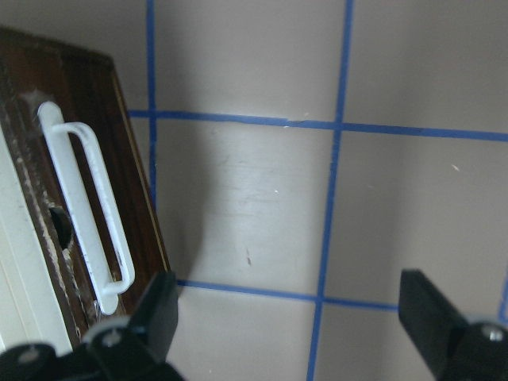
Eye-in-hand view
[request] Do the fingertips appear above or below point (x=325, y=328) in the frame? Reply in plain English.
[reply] In the frame, the fingertips are above point (x=325, y=328).
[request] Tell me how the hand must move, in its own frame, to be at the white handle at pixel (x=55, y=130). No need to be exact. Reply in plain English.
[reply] The fingertips will meet the white handle at pixel (x=55, y=130) after a gripper-frame move of 20 cm left, 5 cm up and 18 cm forward.
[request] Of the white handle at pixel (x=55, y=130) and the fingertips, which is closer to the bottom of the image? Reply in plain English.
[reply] The fingertips are closer to the bottom edge than the white handle at pixel (x=55, y=130).
